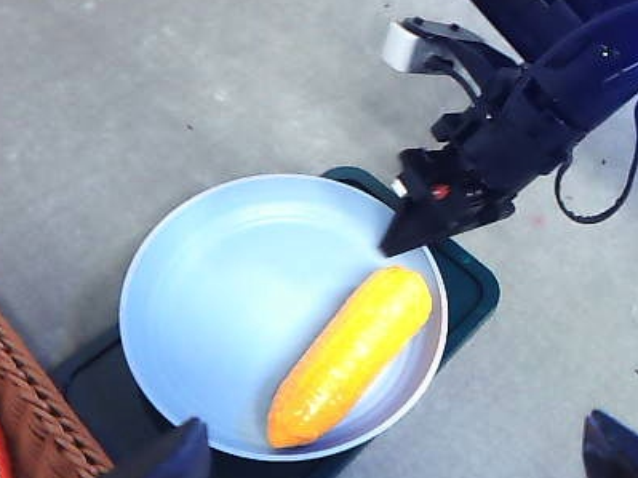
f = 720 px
Does the right side of the frame lie nearer to the light-blue plate at pixel (218, 291) than the left side does?
1. yes 2. no
Answer: 2
Dragging the light-blue plate at pixel (218, 291) to the right in the image: toward the centre or away from the centre?
1. toward the centre 2. away from the centre
Answer: 1
